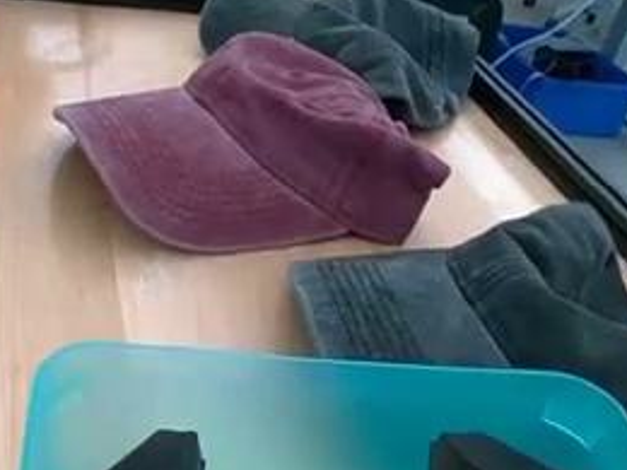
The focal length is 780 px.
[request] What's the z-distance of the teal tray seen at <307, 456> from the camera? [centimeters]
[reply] 26.2
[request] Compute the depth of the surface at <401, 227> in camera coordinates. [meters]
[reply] 0.426
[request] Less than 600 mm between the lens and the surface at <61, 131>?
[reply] Yes.
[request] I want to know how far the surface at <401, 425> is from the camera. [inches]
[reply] 10.3
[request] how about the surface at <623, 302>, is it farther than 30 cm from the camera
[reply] Yes.
